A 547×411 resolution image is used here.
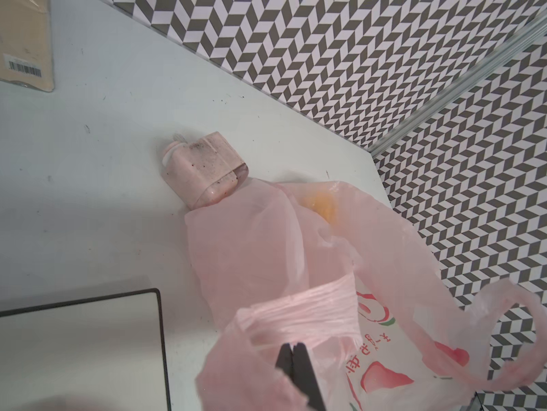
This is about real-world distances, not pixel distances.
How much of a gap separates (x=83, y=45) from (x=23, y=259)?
255 mm

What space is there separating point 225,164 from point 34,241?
0.182 metres

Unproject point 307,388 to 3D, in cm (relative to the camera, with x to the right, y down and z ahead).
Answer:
(1.0, 5.0, 6.3)

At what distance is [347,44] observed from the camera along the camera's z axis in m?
0.510

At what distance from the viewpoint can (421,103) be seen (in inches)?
27.58

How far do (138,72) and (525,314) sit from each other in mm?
907

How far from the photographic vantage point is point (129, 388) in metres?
0.182

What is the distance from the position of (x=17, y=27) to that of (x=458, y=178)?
0.860 metres

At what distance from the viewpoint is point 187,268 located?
257mm

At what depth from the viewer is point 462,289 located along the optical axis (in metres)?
0.598

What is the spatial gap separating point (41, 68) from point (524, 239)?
89.6 cm

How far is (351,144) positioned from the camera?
0.729 meters

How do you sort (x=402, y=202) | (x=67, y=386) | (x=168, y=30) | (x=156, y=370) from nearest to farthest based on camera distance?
(x=67, y=386)
(x=156, y=370)
(x=168, y=30)
(x=402, y=202)

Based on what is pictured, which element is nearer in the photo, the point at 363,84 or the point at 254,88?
the point at 254,88

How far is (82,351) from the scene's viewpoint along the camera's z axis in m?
0.178

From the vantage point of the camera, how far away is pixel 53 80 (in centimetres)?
26.9

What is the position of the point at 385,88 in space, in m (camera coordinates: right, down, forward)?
(0.304, -0.292, 0.626)

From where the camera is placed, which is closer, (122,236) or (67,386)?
(67,386)

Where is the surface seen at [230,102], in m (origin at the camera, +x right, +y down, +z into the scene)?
(-0.074, -0.172, 0.438)

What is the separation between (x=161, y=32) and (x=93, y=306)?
0.425 meters

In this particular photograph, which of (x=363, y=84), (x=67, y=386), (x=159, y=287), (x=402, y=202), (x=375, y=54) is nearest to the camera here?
(x=67, y=386)

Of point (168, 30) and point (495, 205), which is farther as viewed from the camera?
point (495, 205)

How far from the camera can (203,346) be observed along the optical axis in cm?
23.0
